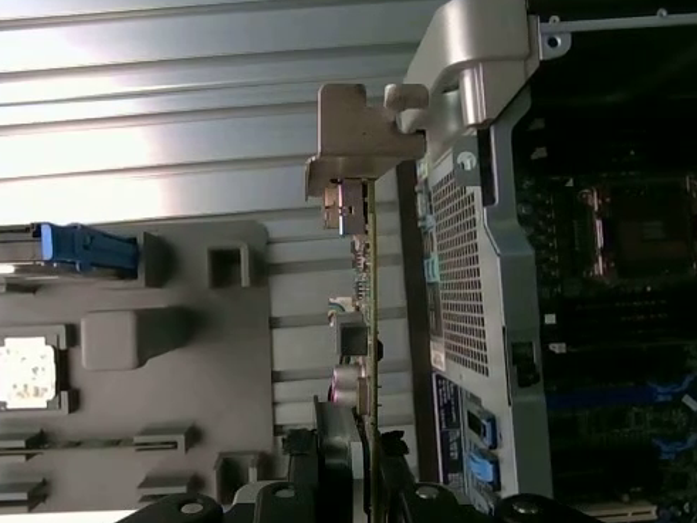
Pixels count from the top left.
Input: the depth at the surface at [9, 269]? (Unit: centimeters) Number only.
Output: 25.6
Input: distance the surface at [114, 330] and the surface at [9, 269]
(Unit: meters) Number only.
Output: 0.058
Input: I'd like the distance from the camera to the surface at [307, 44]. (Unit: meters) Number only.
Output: 0.422
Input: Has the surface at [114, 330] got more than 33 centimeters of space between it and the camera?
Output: nope
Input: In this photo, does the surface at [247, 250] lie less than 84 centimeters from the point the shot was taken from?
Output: yep
